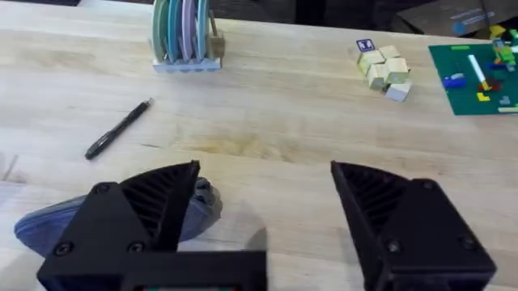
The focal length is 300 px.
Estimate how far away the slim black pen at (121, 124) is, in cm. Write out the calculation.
True size ≈ 13.9 cm
Opposite edges: (86, 158), (148, 99)
Size in the image = √((148 − 86)² + (158 − 99)²) = 86 px
Distance from the camera = focal length × true size / size in the image = 300 × 13.9 / 86 = 48.5 cm
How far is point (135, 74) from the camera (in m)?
0.560
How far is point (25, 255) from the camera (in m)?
0.409
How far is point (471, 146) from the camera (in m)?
0.472
